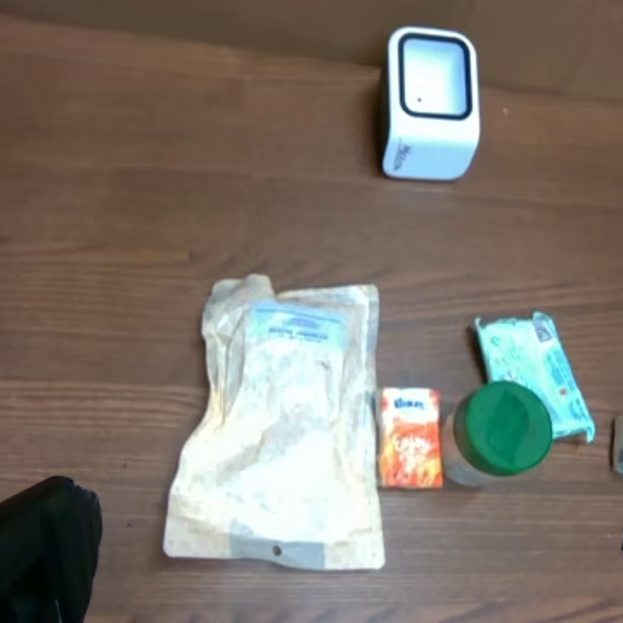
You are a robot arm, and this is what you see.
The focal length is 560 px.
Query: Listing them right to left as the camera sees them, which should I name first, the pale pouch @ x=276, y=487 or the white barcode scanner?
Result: the white barcode scanner
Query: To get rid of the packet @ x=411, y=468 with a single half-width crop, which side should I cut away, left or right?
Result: right
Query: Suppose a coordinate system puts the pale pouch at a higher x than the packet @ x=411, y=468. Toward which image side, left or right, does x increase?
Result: left
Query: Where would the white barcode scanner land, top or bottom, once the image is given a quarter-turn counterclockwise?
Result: top
